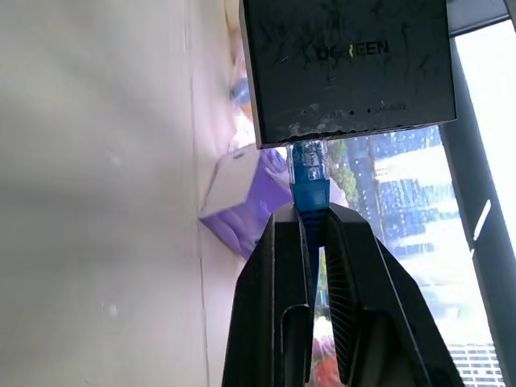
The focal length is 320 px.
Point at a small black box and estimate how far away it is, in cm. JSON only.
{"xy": [339, 68], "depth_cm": 7.7}
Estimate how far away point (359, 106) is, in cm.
7.8
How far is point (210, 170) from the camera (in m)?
0.351
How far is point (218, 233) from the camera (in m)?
0.322
